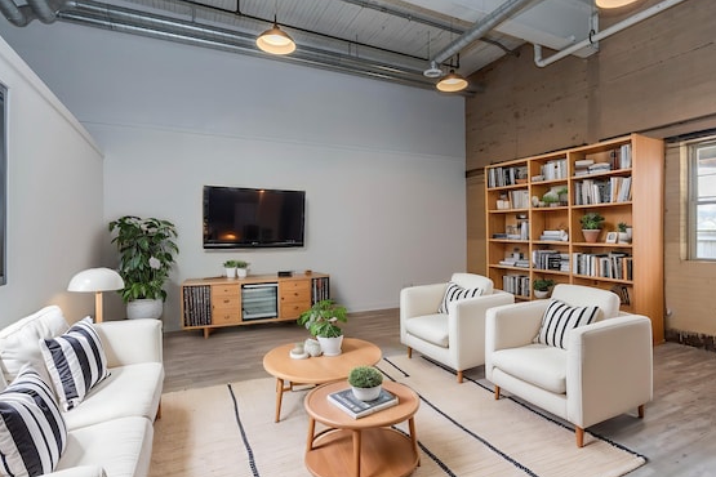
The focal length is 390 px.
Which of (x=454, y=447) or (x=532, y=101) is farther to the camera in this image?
(x=532, y=101)

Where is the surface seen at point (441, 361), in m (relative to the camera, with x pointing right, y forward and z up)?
(0.73, 3.31, -1.06)

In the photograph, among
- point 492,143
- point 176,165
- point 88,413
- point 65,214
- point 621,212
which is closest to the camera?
point 88,413

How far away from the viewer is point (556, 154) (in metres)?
4.64

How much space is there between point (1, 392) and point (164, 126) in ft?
13.8

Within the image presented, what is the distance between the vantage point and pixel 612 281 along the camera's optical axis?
4143 mm

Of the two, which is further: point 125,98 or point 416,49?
point 416,49

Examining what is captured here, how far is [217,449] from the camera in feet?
7.53

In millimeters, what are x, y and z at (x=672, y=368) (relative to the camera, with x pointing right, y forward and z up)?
(2804, 3313, -1153)

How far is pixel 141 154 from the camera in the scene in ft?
16.6

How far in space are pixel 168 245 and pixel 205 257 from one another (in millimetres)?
463

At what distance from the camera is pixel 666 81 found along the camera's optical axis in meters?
3.94

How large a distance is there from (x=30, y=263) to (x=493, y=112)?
6101mm

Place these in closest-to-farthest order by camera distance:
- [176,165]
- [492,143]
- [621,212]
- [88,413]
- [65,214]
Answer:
[88,413] < [65,214] < [621,212] < [176,165] < [492,143]

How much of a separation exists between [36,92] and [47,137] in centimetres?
34

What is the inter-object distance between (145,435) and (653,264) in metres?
4.72

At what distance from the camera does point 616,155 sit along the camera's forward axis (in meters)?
4.10

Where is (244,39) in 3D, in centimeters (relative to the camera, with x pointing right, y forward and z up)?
(-133, 476, 236)

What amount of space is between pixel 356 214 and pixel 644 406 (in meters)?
4.35

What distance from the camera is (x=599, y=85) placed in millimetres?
4654

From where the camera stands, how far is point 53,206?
125 inches

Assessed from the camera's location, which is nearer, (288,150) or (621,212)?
(621,212)

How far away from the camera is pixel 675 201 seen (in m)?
3.99
